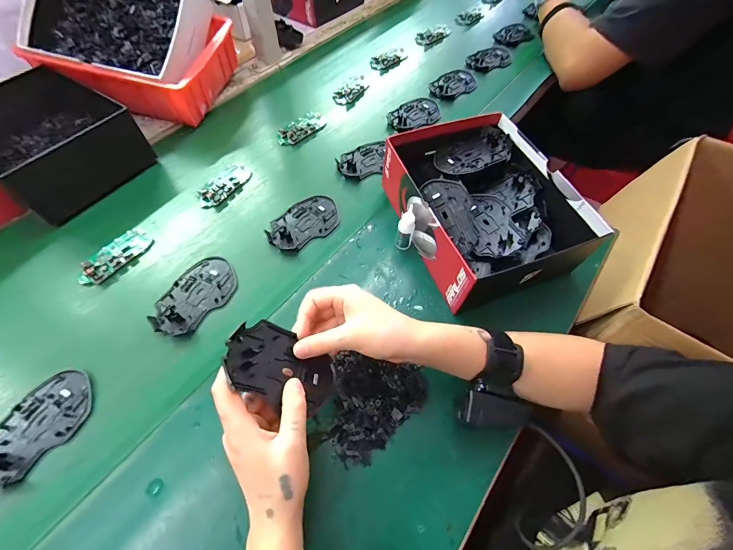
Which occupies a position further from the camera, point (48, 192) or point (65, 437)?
point (48, 192)

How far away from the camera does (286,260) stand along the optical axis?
0.47 meters

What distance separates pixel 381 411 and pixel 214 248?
0.31 m

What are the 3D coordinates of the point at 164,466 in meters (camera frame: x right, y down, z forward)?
(-0.197, 0.187, 0.334)

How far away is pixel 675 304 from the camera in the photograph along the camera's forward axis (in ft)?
2.45

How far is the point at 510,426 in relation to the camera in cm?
34.6

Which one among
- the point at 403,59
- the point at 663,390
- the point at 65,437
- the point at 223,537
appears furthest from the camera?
the point at 403,59

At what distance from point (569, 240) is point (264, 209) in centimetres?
43.0

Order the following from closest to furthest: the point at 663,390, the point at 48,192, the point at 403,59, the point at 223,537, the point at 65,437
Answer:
the point at 663,390 < the point at 223,537 < the point at 65,437 < the point at 48,192 < the point at 403,59

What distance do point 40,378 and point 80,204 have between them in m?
0.26

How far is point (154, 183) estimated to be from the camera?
0.57 m

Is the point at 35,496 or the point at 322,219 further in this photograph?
the point at 322,219

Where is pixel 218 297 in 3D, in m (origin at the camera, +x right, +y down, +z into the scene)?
(-0.189, 0.028, 0.438)

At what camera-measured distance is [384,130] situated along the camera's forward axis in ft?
2.09

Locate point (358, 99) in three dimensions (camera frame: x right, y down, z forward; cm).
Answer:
(-1.5, -35.3, 68.7)

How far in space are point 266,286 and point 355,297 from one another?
0.16 metres

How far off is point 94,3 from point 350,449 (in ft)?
2.60

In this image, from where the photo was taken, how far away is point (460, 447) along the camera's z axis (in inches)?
13.88

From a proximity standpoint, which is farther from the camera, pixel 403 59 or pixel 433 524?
pixel 403 59

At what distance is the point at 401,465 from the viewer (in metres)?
0.35

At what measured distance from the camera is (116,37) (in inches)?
21.92

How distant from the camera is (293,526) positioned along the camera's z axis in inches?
10.68

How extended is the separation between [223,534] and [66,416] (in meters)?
0.21
